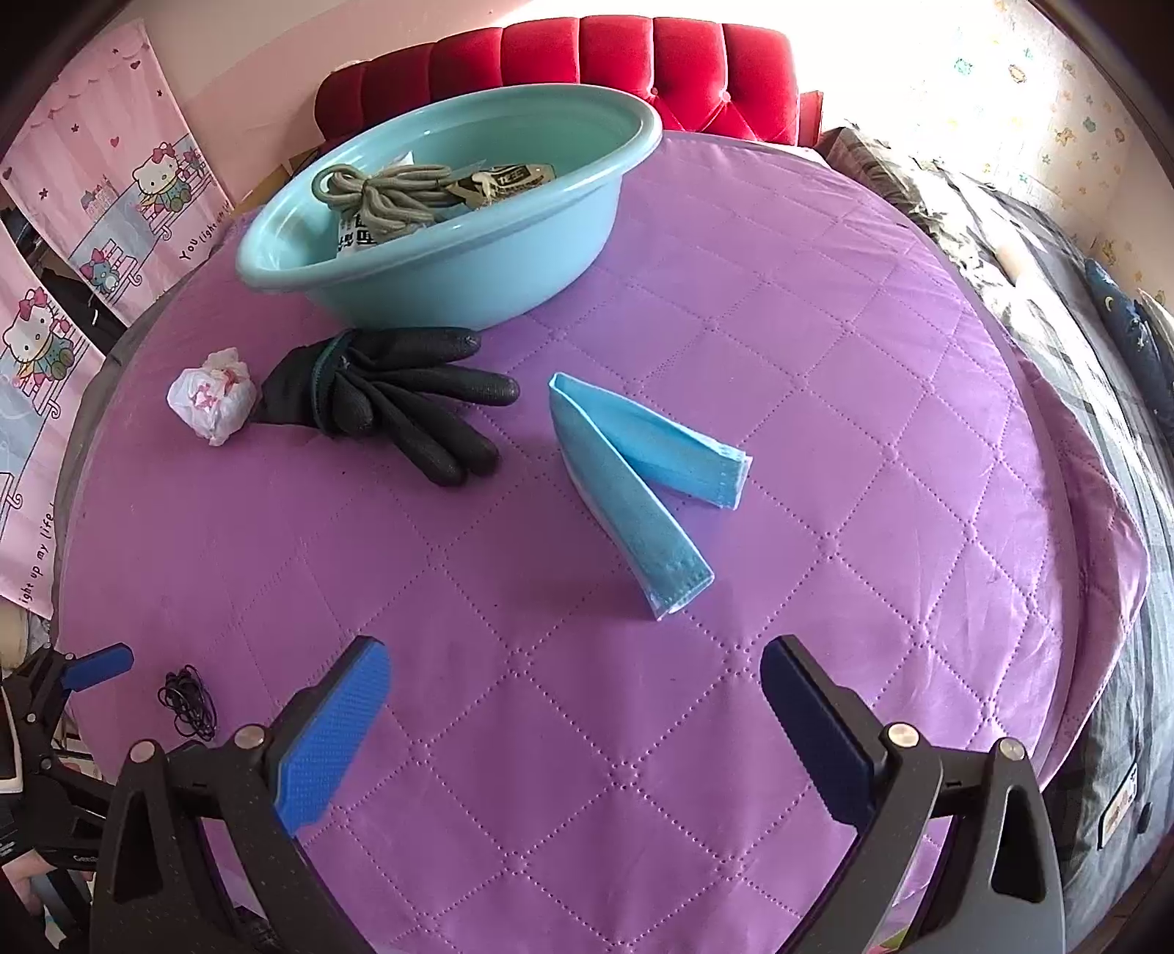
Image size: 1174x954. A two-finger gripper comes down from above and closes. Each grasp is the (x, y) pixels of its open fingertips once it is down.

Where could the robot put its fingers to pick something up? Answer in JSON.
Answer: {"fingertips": [[583, 575], [714, 432]]}

